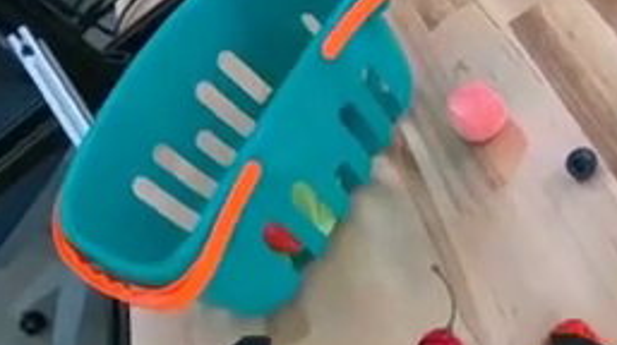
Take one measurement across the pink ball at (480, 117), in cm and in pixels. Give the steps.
True size ≈ 3.4 cm
Endpoints: (459, 86), (493, 136)
Apparent size = √((493 − 459)² + (136 − 86)²) = 60 px
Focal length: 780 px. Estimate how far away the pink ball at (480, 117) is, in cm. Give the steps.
Depth = focal length × true size ÷ apparent size = 780 × 3.4 ÷ 60 = 44.2 cm
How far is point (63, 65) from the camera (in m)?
0.671
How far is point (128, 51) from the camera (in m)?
0.725
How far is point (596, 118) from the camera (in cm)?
40.5
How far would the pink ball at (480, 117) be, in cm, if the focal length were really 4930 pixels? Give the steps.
Depth = focal length × true size ÷ apparent size = 4930 × 3.4 ÷ 60 = 279.4 cm
